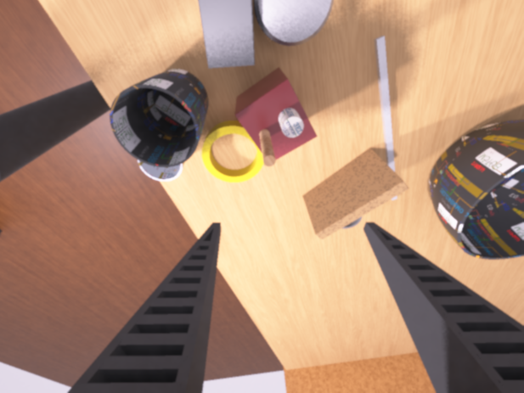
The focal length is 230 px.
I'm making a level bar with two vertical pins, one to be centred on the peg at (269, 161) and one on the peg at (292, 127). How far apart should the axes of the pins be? 3.4 cm
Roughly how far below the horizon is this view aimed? 52 degrees
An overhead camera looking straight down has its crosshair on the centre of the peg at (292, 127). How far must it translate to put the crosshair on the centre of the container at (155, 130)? 14.3 cm
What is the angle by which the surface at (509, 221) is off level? 76 degrees
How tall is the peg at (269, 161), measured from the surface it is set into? 6.7 cm
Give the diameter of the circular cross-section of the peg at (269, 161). 1.2 cm
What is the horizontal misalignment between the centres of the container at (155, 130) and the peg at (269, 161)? 11.7 cm
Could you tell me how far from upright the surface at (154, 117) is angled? 3 degrees
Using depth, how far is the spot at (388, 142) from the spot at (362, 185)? 9.1 cm
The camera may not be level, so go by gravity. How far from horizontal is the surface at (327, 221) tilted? 89 degrees
